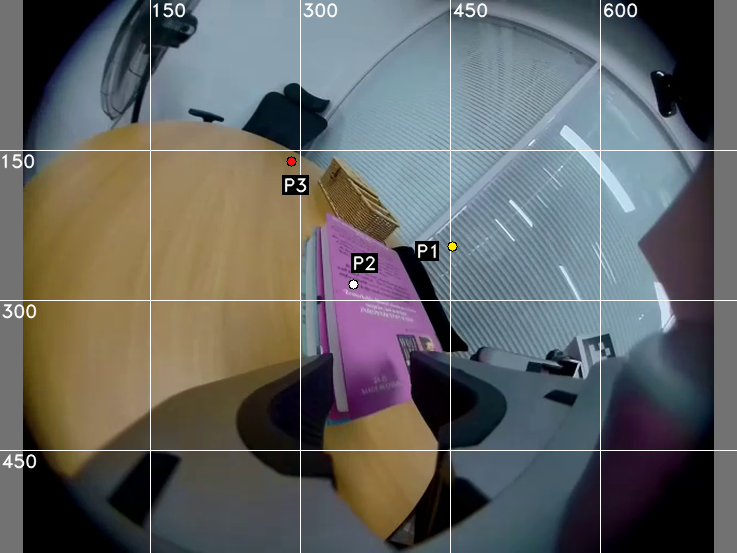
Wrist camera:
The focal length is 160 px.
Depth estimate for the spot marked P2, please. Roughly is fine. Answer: Its depth is about 16 cm.
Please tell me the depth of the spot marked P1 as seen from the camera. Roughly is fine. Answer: Its depth is about 60 cm.
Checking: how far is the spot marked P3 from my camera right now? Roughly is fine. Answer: Close to 46 cm.
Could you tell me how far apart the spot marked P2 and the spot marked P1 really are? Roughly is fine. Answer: Around 57 cm.
